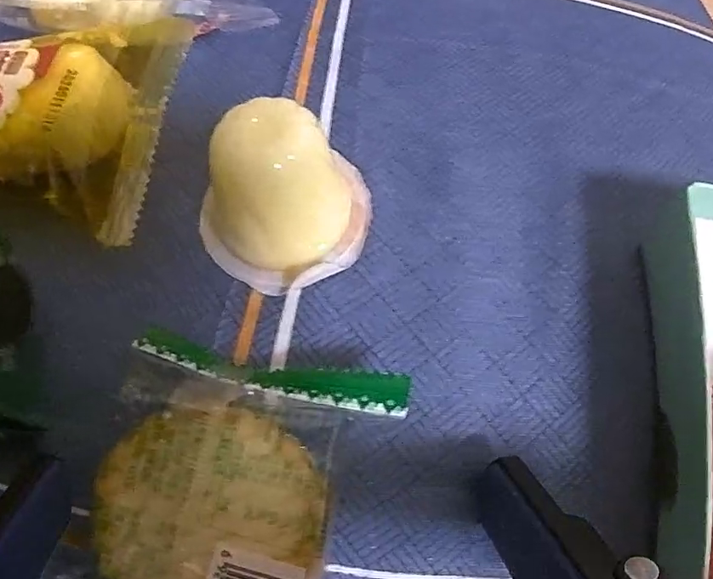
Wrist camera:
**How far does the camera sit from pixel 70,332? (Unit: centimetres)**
Roughly 12.8 cm

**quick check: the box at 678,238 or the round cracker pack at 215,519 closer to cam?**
The round cracker pack

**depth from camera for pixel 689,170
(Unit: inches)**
Roughly 6.1 in

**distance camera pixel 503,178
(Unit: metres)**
Roughly 0.150 m

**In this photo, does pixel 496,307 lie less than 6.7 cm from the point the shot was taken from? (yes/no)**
No

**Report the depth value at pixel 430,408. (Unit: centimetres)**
Roughly 12.2 cm

